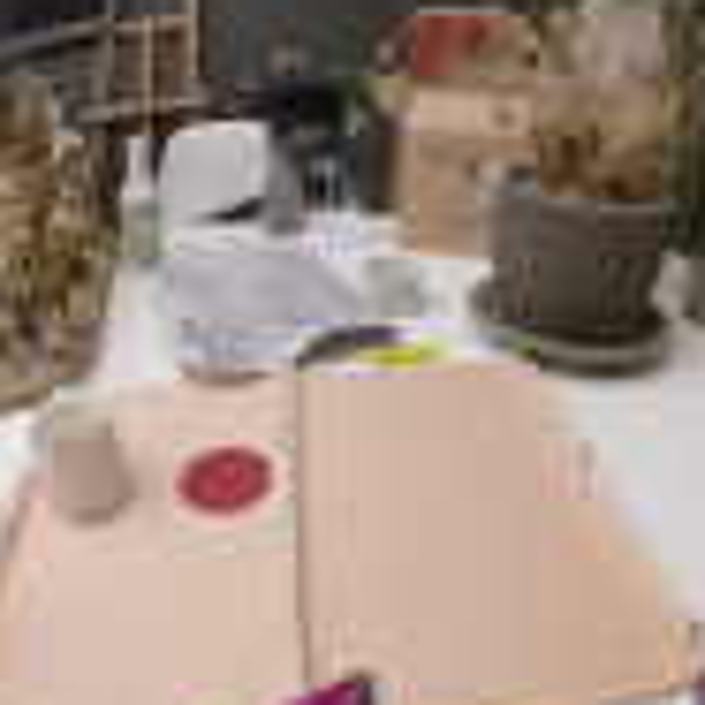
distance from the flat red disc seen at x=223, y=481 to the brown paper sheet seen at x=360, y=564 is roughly 165 millimetres
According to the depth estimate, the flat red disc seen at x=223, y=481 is 599 millimetres from the camera.
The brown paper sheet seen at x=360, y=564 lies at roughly 502 millimetres from the camera.
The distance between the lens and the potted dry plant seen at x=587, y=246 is 701 millimetres.
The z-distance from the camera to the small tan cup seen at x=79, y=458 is 530 millimetres.
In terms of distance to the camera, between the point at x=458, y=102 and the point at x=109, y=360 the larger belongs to the point at x=458, y=102.
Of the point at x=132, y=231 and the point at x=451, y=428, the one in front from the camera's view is the point at x=451, y=428.
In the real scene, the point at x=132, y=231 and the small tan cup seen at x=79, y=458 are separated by 580 millimetres, point to point.
